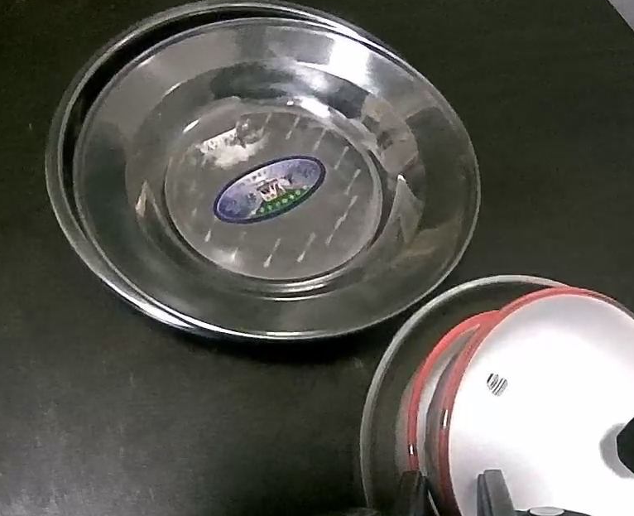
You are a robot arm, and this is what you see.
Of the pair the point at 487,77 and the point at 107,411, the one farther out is the point at 487,77.
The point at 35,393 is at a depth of 0.213 m.
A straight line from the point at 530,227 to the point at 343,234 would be 0.102 m long.
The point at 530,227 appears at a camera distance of 0.302 m.
